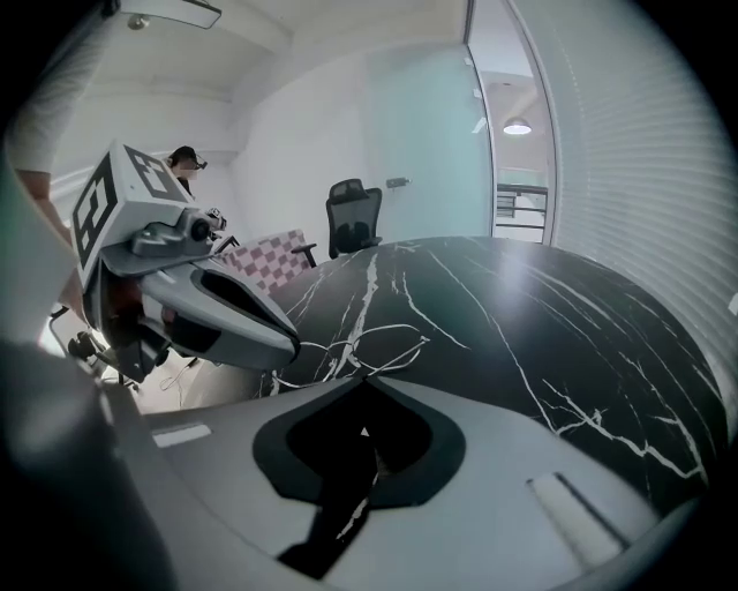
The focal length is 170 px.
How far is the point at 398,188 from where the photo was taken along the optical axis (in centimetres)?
141.2

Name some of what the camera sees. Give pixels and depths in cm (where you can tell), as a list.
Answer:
- office chair (353, 212): 139.2 cm
- person (182, 161)
- black marble table (555, 336)
- checkered seat (271, 260): 115.0 cm

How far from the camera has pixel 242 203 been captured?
6.655ft

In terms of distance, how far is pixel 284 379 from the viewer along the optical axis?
5.96 inches

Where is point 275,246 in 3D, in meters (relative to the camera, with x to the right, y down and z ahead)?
(-0.685, -0.331, 1.168)

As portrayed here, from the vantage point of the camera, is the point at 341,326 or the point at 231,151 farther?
the point at 231,151

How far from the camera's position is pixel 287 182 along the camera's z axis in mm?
1702

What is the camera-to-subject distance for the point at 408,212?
4.864 feet

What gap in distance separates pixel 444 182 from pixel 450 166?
149 mm

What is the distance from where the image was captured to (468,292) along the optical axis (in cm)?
23.3

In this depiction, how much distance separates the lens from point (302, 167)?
5.172 feet

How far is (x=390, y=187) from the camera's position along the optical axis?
1405 millimetres

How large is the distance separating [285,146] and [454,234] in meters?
2.049

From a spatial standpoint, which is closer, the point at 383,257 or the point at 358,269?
the point at 358,269

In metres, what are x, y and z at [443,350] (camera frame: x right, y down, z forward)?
(0.072, 0.056, 0.155)

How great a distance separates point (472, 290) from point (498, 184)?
1878 millimetres

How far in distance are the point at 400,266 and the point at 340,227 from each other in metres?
1.257

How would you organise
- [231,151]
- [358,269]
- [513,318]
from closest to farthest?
1. [513,318]
2. [358,269]
3. [231,151]
